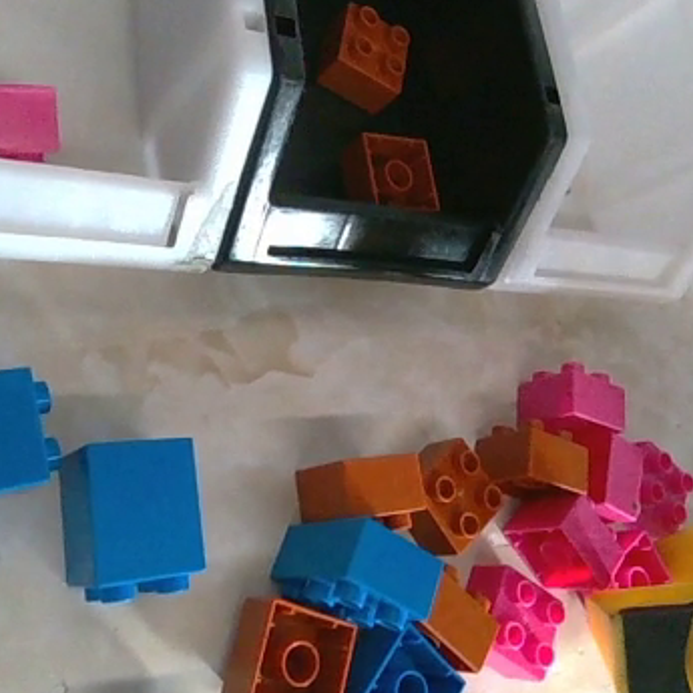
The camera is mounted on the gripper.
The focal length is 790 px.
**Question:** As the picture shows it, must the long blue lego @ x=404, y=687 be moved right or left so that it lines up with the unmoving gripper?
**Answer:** Left

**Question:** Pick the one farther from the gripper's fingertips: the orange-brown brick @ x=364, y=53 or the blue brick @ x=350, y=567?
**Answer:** The orange-brown brick

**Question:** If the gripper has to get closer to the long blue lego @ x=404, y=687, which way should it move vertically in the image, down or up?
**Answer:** Down

